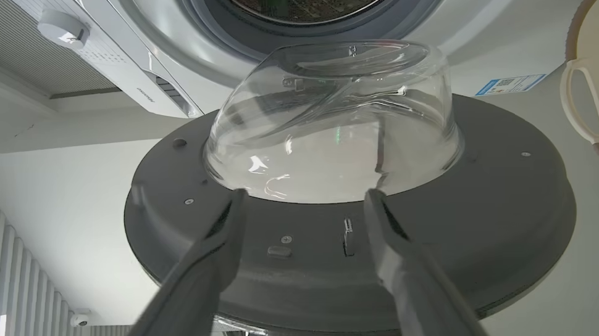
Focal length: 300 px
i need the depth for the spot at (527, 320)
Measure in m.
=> 0.746 m
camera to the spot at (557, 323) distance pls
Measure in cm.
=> 63.9 cm
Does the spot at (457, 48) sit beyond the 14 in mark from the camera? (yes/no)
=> yes
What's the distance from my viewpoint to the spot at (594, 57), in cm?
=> 39.0 cm
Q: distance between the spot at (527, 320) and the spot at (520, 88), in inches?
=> 22.8 in
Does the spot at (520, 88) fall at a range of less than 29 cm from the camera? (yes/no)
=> no
